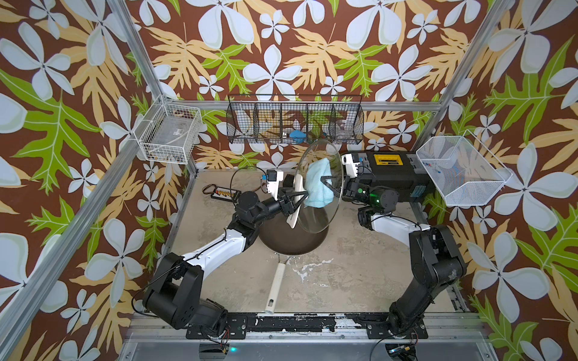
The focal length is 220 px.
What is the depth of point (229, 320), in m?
0.770
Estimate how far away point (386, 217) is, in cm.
64.9
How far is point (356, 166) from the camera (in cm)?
71.6
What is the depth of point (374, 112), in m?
0.997
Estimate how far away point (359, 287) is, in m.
0.847
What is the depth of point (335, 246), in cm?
94.9
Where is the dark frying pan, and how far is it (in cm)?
(286, 241), 90.7 cm
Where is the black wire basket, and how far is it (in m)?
(282, 119), 0.986 m
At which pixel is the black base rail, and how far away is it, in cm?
(233, 326), 75.3 cm
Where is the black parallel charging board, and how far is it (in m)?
(220, 193), 1.108 m
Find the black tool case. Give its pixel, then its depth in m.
(405, 171), 0.999 m
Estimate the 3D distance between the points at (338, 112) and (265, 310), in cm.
81.9
